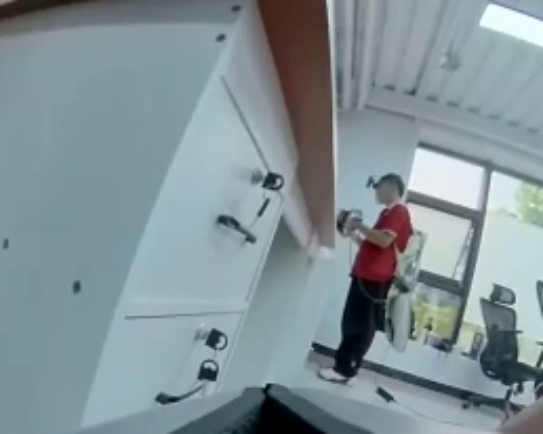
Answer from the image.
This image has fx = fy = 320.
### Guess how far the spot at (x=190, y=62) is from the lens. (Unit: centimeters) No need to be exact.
About 22 cm.

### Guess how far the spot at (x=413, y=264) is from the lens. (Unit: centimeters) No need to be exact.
About 228 cm.

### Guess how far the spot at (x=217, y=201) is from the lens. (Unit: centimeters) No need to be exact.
About 29 cm.

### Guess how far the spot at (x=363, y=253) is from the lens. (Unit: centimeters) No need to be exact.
About 228 cm.

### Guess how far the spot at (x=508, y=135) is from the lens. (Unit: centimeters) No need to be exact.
About 303 cm.

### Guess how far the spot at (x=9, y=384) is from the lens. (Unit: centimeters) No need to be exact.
About 19 cm.

